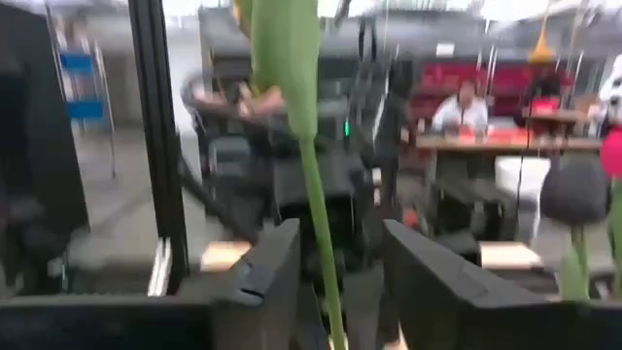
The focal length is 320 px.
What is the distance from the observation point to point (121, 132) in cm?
410.9

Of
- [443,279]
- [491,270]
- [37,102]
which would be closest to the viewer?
[443,279]

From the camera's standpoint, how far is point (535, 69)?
154.38 inches

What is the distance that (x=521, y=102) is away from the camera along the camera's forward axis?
383.0 cm

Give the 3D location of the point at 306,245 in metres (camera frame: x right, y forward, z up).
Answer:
(-0.004, 0.193, -0.042)

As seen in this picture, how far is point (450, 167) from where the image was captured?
3.19 metres

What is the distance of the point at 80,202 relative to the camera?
2.59 metres

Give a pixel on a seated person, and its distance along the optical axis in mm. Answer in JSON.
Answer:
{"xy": [466, 107], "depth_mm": 3375}

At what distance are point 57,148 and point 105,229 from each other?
0.80 meters

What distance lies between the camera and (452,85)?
13.319 ft

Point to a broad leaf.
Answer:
(282,58)

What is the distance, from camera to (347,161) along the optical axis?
187 millimetres

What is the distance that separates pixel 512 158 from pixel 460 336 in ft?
10.66

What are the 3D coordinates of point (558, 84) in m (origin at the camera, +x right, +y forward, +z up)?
(3.047, 3.866, 1.149)

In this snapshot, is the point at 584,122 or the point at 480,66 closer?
the point at 584,122

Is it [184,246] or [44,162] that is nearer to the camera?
[184,246]

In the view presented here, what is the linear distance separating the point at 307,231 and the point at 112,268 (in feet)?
1.91

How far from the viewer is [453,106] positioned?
11.136ft

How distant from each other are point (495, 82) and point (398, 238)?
4678 millimetres
